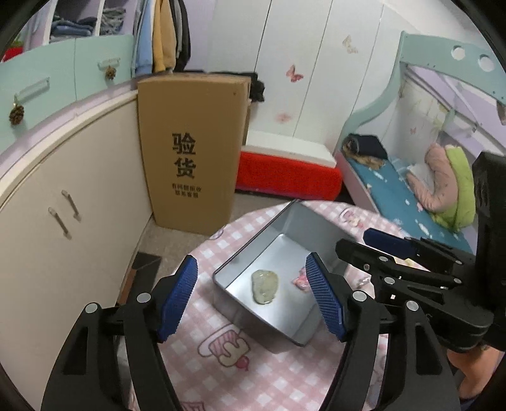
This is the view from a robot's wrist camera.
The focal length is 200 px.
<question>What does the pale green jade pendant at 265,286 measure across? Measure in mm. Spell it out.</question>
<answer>thirty millimetres</answer>
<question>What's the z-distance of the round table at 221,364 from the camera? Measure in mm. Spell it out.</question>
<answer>one hundred forty-six millimetres</answer>
